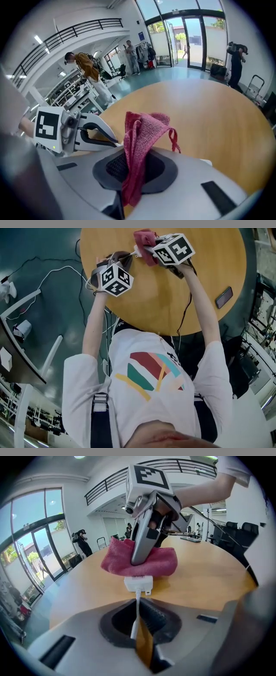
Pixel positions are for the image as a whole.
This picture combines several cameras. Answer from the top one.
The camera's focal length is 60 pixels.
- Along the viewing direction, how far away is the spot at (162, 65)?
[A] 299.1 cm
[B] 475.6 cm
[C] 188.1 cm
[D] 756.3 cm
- A
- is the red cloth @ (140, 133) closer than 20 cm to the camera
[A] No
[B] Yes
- B
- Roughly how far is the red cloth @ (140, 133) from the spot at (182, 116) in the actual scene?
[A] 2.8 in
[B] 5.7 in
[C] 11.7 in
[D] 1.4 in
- B
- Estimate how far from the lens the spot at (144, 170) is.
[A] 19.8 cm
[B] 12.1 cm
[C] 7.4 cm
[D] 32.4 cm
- C
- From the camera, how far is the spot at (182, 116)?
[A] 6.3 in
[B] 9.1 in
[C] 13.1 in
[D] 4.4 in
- A
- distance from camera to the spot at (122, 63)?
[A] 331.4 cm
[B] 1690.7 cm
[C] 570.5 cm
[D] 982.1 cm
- A
